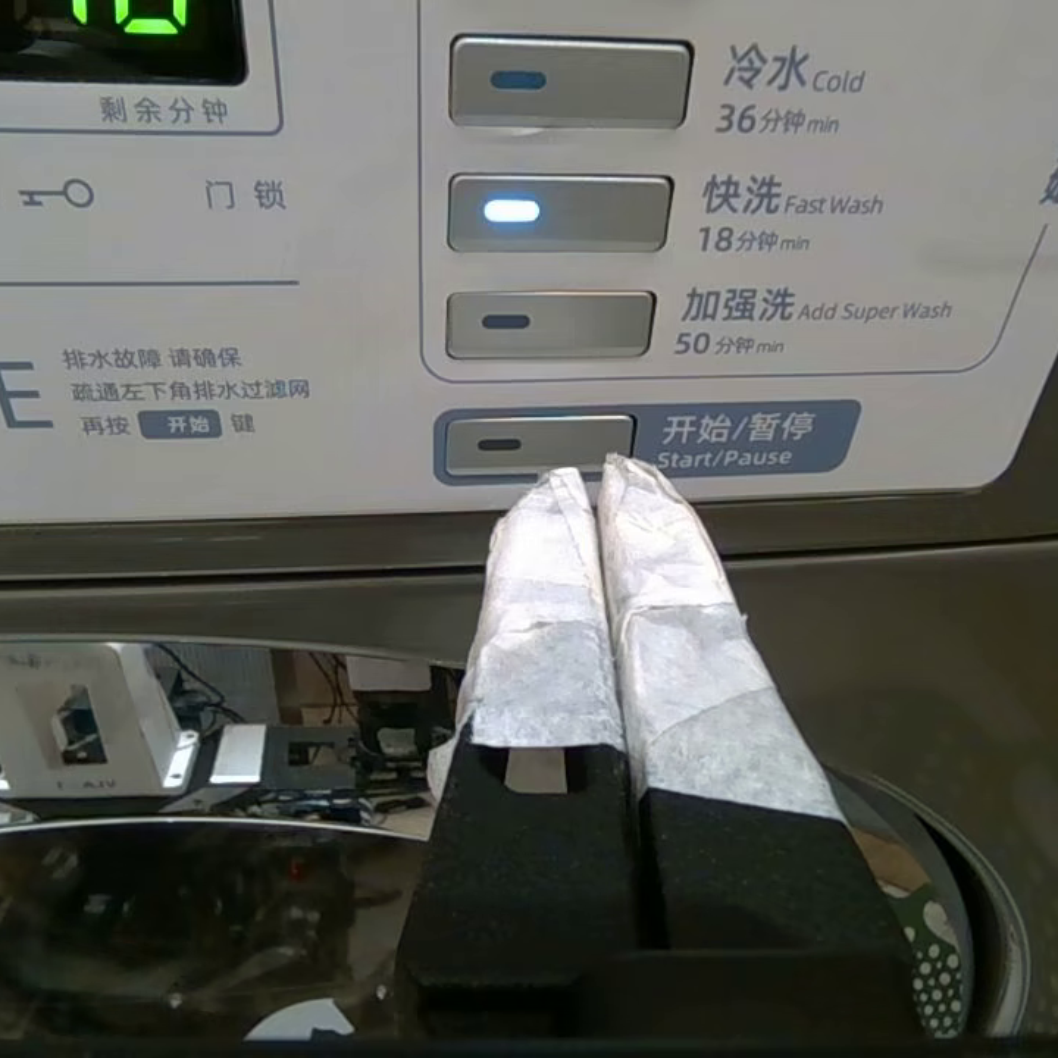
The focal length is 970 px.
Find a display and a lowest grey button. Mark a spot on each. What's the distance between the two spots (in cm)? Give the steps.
Display: at (24, 53), depth: about 10.9 cm
Lowest grey button: at (528, 78), depth: about 11.7 cm
Gap across the image: about 5.8 cm
Depth gap = 11.7 - 10.9 = 0.8 cm
Distance = sqrt(gap across the image^2 + depth gap^2) = sqrt(5.8^2 + 0.8^2) = 5.9 cm
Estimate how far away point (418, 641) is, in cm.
17.3
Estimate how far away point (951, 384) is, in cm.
15.7
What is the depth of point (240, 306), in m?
0.131
